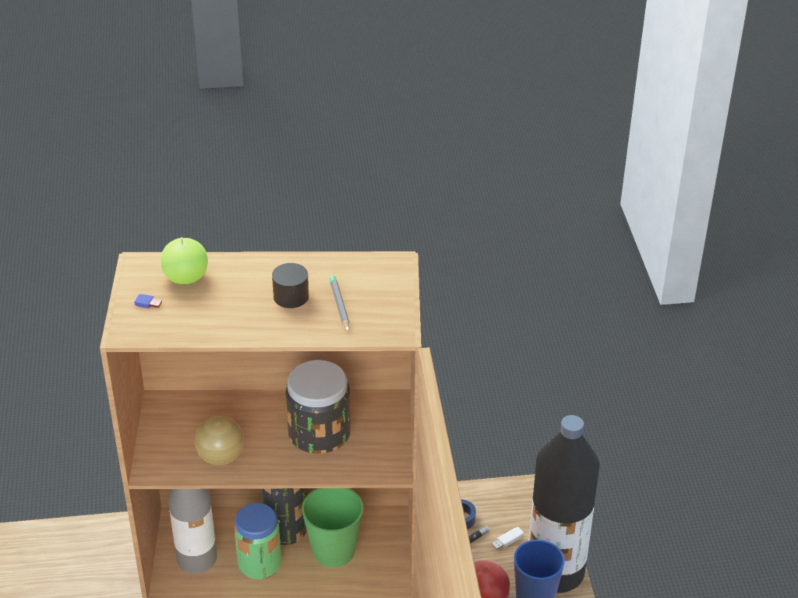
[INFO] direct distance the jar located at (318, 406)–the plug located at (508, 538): 44 centimeters.
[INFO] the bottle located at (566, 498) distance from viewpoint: 206 centimeters.
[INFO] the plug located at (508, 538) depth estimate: 226 centimeters.
